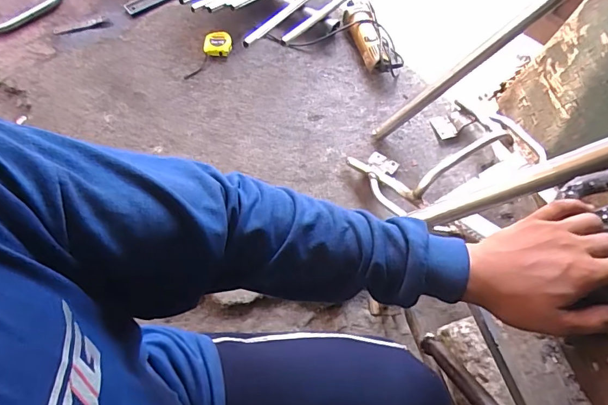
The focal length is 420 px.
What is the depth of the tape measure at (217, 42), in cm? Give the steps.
Edges: (203, 44), (232, 44)
True size ~ 7.8 cm
Apparent size = 232 - 203 = 29 px
Depth = focal length * true size / apparent size = 420 * 7.8 / 29 = 113.0 cm
